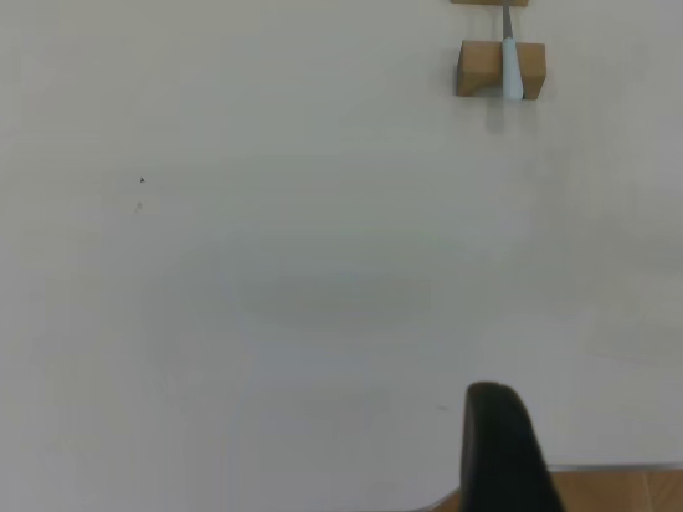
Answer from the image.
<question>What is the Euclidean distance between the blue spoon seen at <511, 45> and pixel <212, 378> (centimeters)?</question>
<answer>31.9 cm.</answer>
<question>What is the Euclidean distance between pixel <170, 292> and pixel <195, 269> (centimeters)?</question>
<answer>2.3 cm.</answer>
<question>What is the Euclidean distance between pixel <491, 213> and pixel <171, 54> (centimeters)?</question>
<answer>28.0 cm.</answer>
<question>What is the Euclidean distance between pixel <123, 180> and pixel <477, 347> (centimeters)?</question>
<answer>27.9 cm.</answer>
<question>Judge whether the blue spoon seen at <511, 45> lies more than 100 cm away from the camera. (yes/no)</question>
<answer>No.</answer>
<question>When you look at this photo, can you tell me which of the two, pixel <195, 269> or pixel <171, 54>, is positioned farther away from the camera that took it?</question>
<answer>Pixel <171, 54>.</answer>
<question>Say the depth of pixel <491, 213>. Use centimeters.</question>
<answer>54.4 cm.</answer>
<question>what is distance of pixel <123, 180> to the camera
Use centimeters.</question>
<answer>55.7 cm.</answer>
